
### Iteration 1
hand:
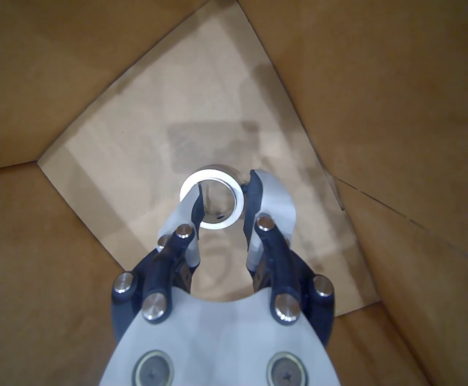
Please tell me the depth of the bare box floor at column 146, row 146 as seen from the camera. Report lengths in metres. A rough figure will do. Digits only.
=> 0.14

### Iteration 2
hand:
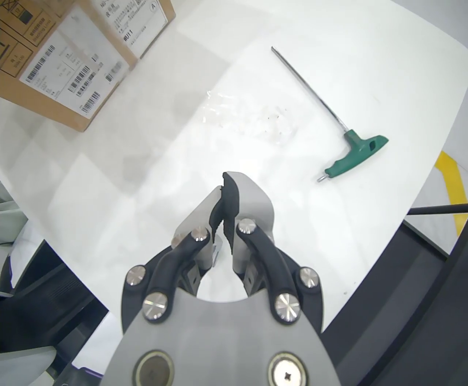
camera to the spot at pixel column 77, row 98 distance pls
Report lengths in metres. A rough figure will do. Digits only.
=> 0.22

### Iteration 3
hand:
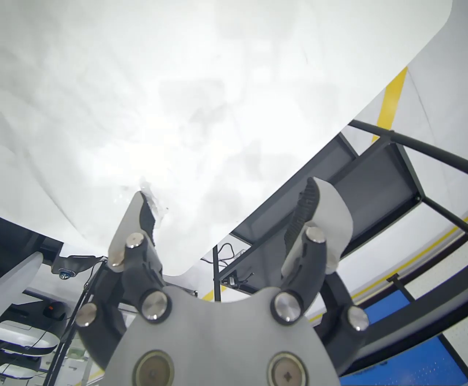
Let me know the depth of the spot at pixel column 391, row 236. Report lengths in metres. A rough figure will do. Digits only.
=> 1.53
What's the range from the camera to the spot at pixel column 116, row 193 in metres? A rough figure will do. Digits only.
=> 0.24
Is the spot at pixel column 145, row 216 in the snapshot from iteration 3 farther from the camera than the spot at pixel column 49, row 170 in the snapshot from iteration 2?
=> No
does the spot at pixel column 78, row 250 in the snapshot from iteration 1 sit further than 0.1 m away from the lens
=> Yes
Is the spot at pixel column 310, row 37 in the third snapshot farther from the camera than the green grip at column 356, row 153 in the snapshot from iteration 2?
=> No
